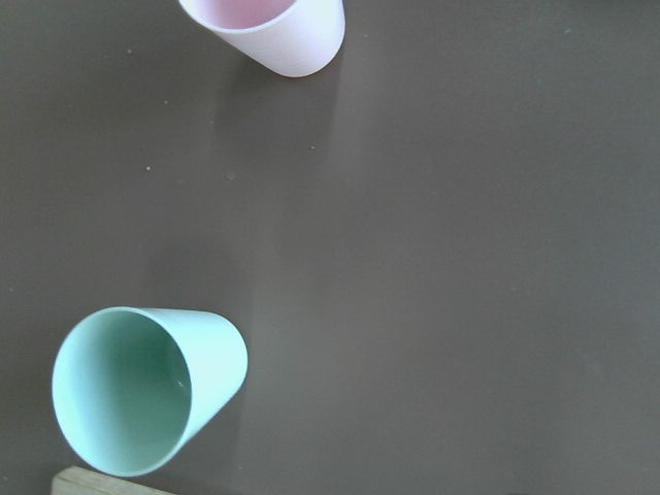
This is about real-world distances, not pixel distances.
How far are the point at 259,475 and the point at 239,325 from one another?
0.299ft

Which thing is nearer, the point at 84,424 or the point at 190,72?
the point at 84,424

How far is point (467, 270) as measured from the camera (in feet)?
0.863

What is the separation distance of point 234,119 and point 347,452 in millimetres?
212

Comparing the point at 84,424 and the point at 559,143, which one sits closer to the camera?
the point at 84,424

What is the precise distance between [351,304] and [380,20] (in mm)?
168

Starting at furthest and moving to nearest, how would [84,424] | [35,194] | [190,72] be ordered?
[35,194]
[190,72]
[84,424]

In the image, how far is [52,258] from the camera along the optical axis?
0.330m

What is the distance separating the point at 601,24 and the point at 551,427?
8.43 inches

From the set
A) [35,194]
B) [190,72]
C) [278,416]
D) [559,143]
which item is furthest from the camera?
[35,194]

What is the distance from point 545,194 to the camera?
25.5 centimetres

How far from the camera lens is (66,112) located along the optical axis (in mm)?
332

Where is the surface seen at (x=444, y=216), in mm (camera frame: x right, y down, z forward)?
(64, -17, 267)

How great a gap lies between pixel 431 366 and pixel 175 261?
0.171 metres

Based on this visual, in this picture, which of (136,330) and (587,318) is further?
(136,330)

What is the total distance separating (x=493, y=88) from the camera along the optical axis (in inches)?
10.35

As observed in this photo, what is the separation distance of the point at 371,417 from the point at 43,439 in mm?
231

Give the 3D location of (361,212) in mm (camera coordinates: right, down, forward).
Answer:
(18, -19, 278)

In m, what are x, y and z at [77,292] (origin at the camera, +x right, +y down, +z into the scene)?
(-0.172, 0.032, 0.324)

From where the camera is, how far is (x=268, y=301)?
0.290 meters

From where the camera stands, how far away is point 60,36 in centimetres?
33.6

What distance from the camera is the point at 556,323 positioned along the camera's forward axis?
251 mm

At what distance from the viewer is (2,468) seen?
1.099 ft
